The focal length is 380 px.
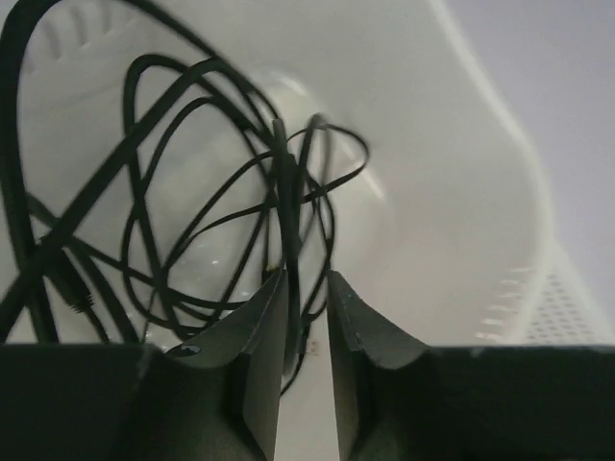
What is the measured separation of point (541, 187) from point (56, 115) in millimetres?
309

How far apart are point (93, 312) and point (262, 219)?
0.456 ft

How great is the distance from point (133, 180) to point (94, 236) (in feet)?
0.245

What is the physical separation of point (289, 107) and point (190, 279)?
177mm

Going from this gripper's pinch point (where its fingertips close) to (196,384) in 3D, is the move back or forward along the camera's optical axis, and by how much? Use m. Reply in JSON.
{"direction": "back", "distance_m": 0.109}

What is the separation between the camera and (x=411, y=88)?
30.3 centimetres

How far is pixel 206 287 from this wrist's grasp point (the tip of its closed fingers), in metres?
0.161

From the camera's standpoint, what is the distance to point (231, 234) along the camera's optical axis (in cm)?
30.3

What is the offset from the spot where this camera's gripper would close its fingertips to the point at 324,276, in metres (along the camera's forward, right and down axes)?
(0.185, 0.014, 0.018)

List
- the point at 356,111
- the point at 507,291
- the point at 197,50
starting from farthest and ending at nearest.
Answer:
the point at 356,111 → the point at 507,291 → the point at 197,50

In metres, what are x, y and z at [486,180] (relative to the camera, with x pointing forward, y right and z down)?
(0.301, 0.142, -0.045)

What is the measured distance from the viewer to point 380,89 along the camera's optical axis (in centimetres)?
31.9

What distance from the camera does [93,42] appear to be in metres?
0.158

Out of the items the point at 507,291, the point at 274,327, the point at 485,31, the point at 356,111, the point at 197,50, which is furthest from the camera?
the point at 356,111

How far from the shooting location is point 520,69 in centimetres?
29.4

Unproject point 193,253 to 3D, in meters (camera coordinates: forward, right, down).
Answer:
(0.288, -0.089, 0.013)

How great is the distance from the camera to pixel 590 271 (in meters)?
0.374

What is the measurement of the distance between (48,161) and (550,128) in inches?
14.09

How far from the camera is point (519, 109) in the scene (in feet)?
1.024

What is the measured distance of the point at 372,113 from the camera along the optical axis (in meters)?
0.340

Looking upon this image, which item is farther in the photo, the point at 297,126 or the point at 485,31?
the point at 297,126

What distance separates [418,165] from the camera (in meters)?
0.344

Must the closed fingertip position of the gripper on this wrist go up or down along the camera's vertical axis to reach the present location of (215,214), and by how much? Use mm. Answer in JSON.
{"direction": "up", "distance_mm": 34}

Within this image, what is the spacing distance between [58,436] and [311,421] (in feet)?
1.039

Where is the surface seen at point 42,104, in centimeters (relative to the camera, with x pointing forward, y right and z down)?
(16.2, -11.6, -5.7)

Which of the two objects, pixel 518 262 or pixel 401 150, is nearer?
pixel 518 262
